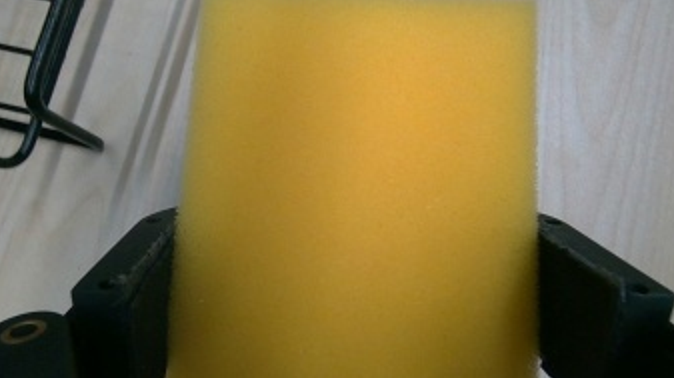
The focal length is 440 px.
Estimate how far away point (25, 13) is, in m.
0.169
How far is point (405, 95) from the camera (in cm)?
8.2
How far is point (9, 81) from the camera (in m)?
0.165
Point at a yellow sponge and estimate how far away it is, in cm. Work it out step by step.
Pixel: (355, 215)
Edge pixels: (181, 215), (535, 223)
Size in pixels = √((535 − 181)² + (223 − 215)²) = 354 px
Actual size ≈ 6.8 cm
Distance = focal length × actual size / size in pixels = 440 × 6.8 / 354 = 8.5 cm
